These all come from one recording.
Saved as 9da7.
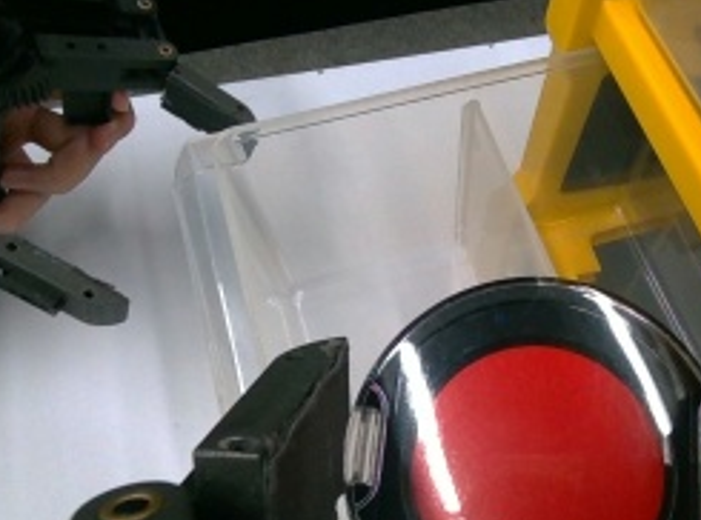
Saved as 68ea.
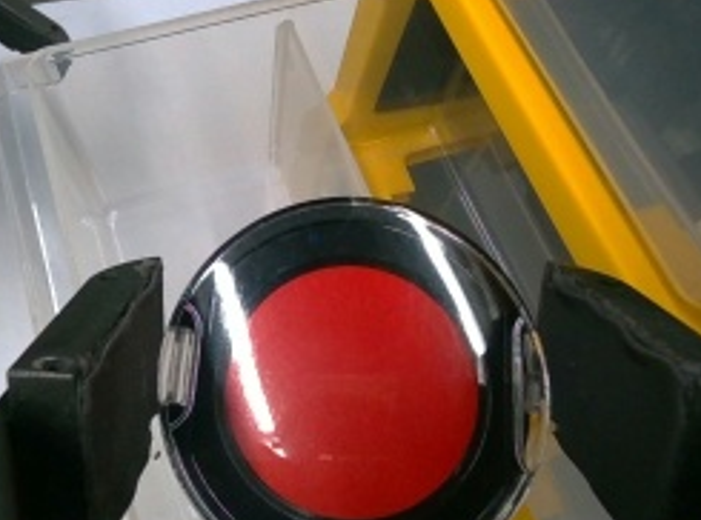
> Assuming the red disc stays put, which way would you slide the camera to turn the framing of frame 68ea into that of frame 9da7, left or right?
left
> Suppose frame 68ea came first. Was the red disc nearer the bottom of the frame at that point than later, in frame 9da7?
no
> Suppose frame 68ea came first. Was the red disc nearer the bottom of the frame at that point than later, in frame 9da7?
no
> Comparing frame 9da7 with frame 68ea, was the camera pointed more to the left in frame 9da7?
yes
